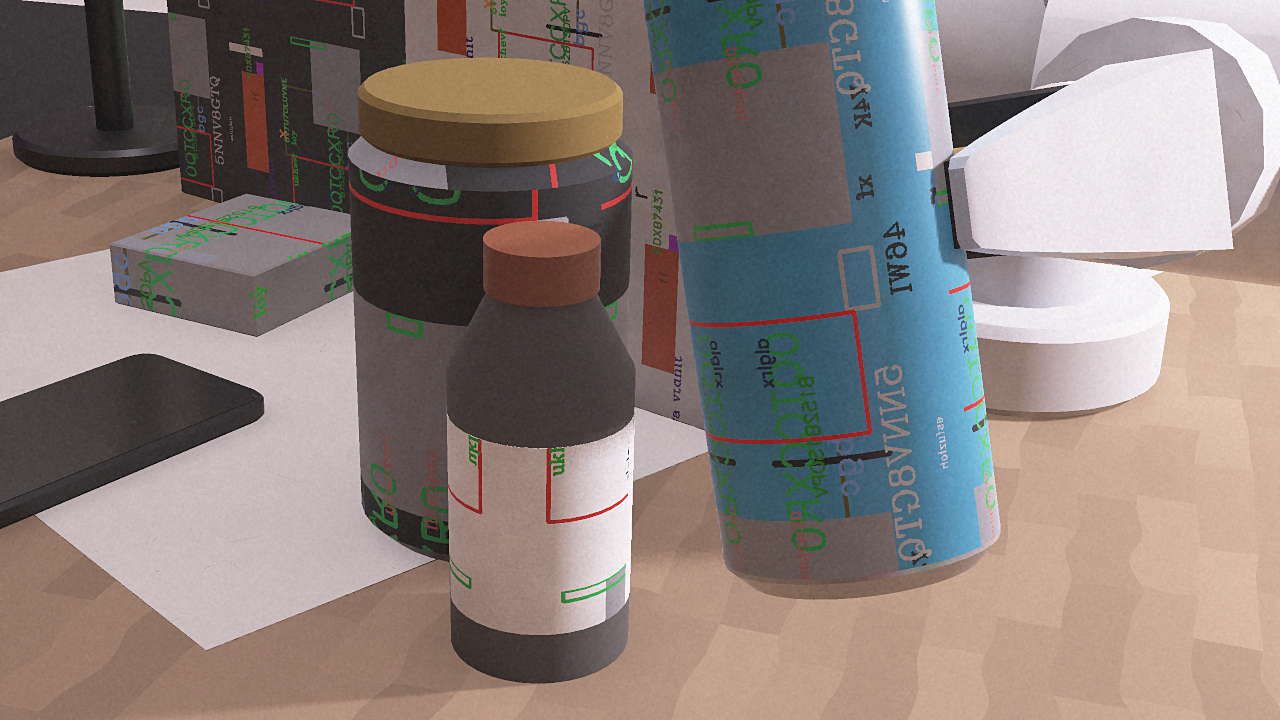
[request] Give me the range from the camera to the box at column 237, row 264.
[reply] 0.668m
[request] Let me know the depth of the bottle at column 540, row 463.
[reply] 0.419m
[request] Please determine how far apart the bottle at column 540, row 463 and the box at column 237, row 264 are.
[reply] 0.291m
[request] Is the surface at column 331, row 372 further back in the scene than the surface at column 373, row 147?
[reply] Yes
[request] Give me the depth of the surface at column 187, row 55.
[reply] 0.815m
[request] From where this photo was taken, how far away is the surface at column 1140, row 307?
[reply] 0.627m
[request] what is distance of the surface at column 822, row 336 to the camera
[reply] 0.290m
